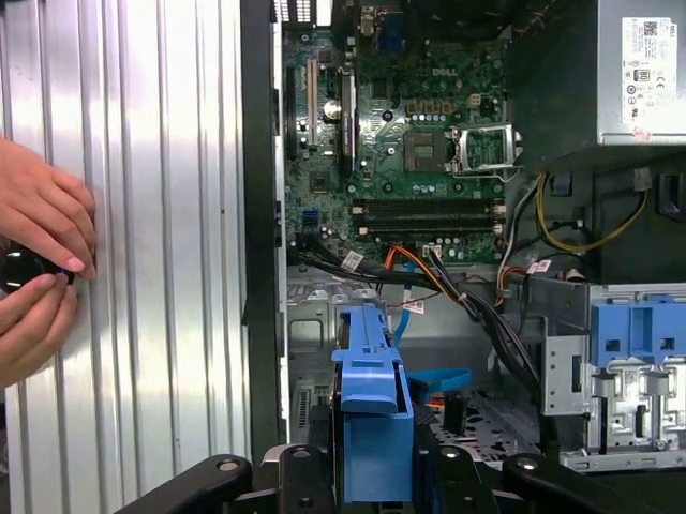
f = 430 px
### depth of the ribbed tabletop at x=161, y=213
About 452 millimetres from the camera.

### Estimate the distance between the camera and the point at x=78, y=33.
438 millimetres or so.

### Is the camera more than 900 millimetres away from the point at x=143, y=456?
no

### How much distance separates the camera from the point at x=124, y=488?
About 462 millimetres.

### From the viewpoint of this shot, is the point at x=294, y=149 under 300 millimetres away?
no

